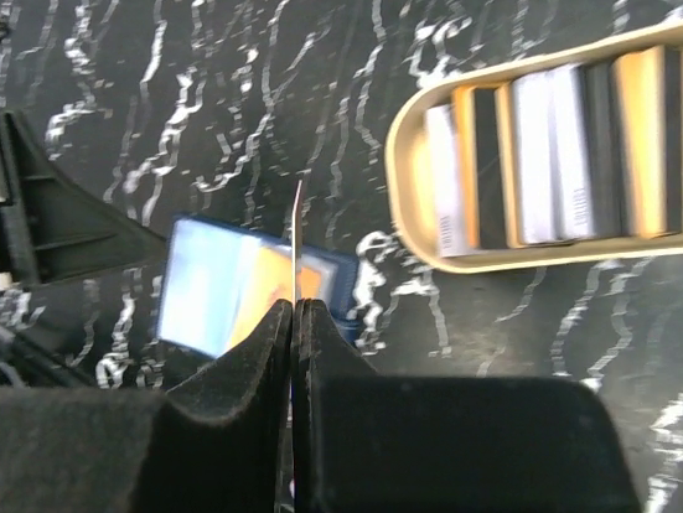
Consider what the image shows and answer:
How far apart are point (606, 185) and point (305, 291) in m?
0.18

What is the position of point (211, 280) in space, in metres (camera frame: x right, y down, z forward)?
(-0.097, 0.018, 0.359)

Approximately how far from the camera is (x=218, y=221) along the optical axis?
1.198ft

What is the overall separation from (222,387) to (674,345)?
26.6 cm

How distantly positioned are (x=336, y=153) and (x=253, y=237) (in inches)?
3.32

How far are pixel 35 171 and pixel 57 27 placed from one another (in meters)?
0.24

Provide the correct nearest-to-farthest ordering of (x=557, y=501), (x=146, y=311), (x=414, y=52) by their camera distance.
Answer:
(x=557, y=501) → (x=414, y=52) → (x=146, y=311)

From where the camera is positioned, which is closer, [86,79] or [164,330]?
[164,330]

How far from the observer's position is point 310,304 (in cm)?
13.7

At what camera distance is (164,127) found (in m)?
0.38

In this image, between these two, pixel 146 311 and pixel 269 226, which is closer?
pixel 269 226

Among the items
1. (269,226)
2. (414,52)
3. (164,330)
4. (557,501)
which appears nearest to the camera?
(557,501)

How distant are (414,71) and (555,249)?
13.8 centimetres

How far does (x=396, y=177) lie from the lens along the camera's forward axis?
267mm

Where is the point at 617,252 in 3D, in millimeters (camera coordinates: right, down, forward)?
(127, -2, 228)

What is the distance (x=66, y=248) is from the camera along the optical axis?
27.8 centimetres

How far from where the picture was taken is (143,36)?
383 millimetres

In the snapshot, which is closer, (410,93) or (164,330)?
(410,93)

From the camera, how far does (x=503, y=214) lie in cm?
26.6

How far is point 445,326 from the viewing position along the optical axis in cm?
30.5

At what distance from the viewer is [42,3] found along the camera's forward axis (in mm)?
426

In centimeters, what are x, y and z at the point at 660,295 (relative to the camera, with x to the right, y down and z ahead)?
(16.7, 2.0, 26.0)

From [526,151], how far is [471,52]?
78mm
